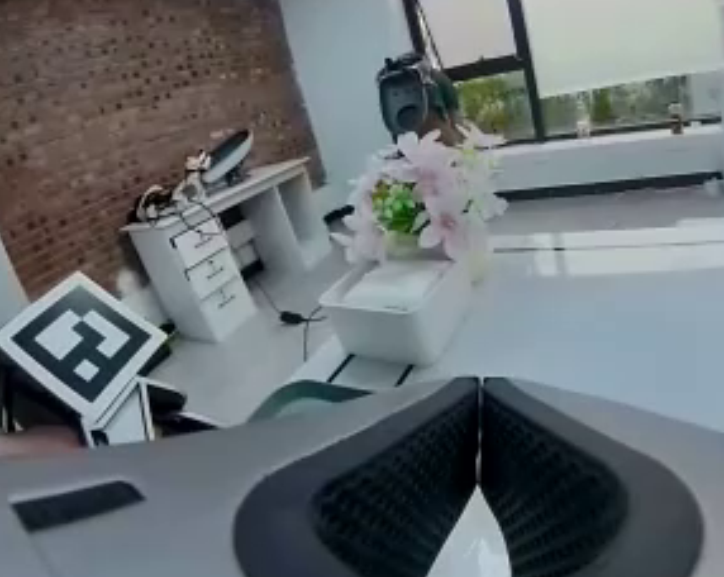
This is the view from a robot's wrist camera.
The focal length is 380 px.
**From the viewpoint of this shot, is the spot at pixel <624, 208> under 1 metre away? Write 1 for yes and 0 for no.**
0

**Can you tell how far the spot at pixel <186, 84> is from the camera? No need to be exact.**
The camera is 2.6 metres from the spot at pixel <186, 84>.

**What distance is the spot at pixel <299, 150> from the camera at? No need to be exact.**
It's about 3.5 metres away.

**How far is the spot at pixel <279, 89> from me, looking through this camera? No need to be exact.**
3.2 metres, roughly.

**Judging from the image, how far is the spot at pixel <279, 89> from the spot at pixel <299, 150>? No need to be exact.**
About 0.6 metres apart.

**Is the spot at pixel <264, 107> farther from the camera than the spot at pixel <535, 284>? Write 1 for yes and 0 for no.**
1

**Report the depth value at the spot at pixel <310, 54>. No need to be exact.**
Approximately 3.1 metres.

